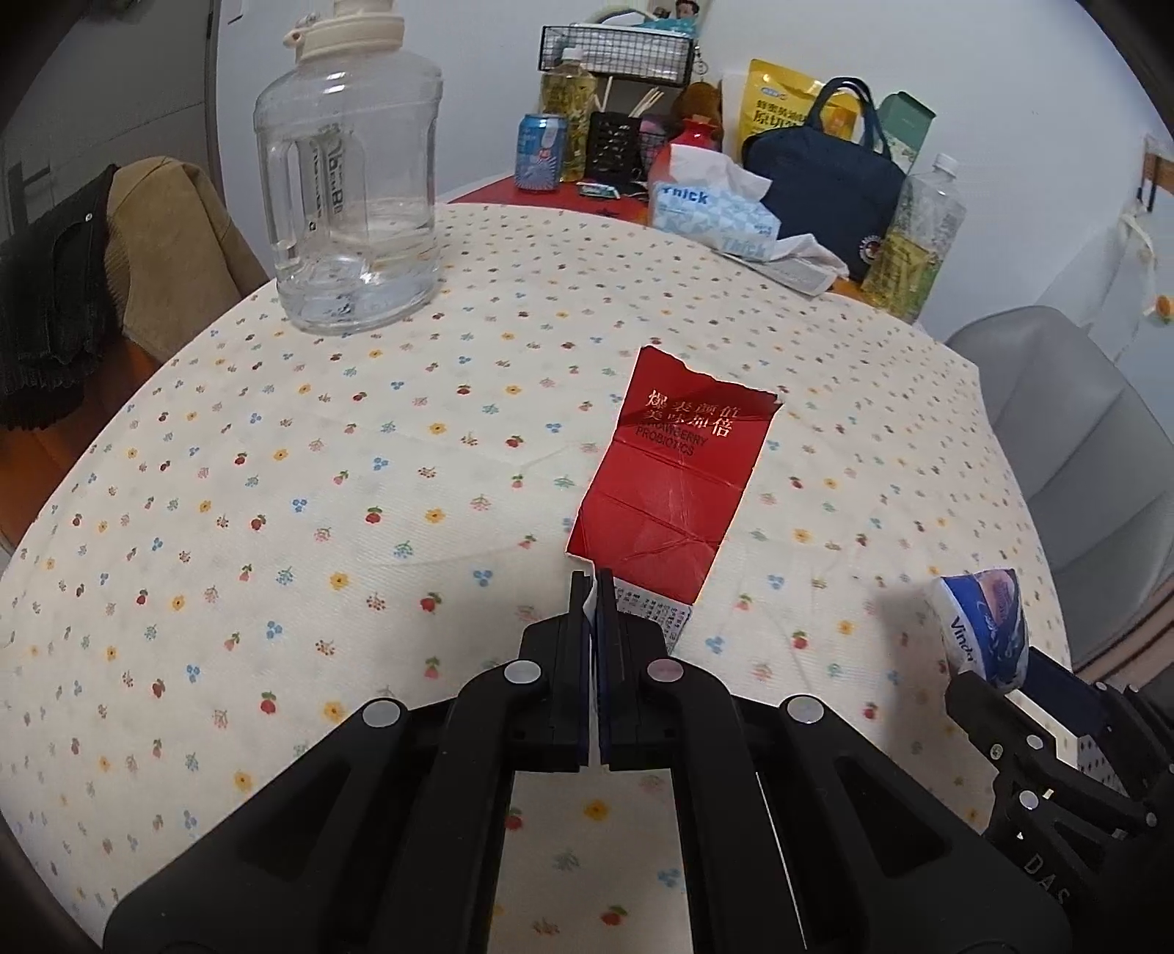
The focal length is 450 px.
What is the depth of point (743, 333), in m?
0.315
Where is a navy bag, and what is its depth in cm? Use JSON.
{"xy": [837, 190], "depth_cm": 42.8}
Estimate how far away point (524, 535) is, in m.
0.175
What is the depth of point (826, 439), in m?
0.243
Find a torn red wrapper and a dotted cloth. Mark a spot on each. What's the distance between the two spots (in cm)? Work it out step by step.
Torn red wrapper: at (662, 498), depth ≈ 14.0 cm
Dotted cloth: at (303, 528), depth ≈ 15.9 cm
Offset across the image ≈ 14.1 cm
Depth offset = 15.9 − 14.0 = 1.9 cm
Total distance = √(offset across the image² + depth offset²) = √(14.1² + 1.9²) = 14.2 cm
